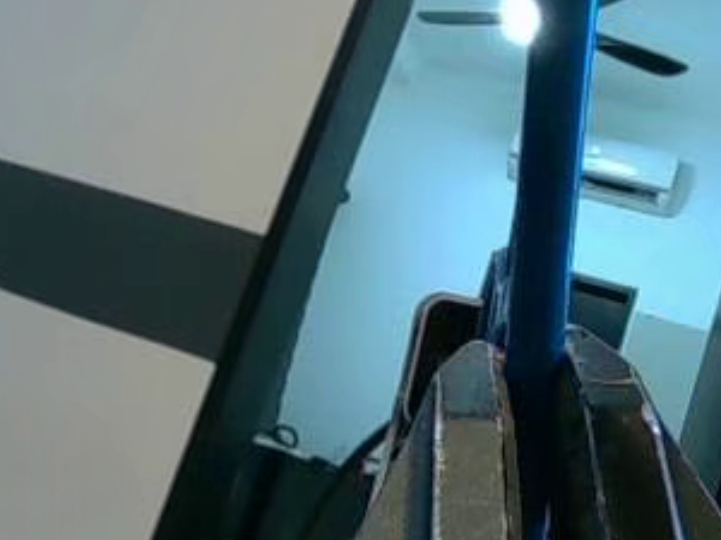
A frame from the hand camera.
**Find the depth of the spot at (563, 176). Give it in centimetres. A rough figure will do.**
9 cm

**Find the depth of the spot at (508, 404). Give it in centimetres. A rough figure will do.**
9 cm

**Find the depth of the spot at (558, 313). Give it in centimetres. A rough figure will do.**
9 cm

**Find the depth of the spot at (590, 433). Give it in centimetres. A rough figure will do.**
8 cm

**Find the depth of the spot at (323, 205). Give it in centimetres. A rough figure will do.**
152 cm

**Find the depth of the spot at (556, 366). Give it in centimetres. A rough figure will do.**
9 cm

